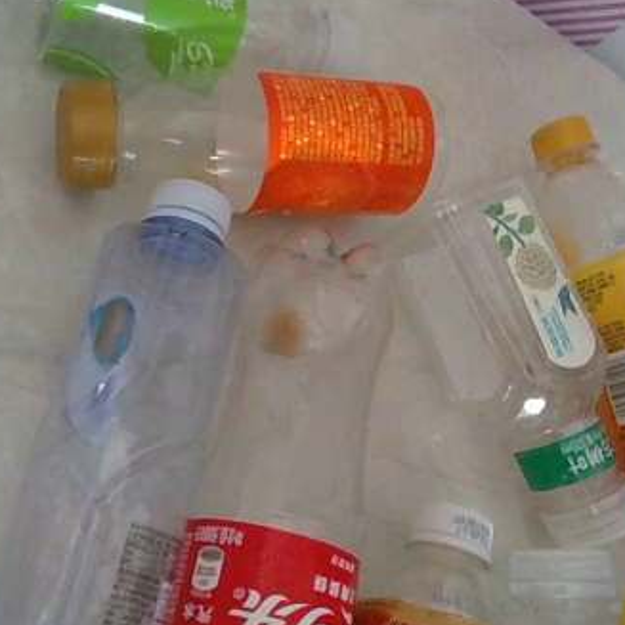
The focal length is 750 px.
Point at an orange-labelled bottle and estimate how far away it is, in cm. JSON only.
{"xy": [335, 144], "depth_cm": 29.3}
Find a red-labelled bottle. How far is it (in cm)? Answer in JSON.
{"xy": [260, 622], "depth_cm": 22.0}
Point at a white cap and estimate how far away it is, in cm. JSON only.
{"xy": [190, 205], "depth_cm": 27.6}
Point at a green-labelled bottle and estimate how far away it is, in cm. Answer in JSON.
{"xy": [144, 0], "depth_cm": 28.3}
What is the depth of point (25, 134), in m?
0.303
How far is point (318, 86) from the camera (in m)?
0.296
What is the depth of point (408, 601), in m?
0.255
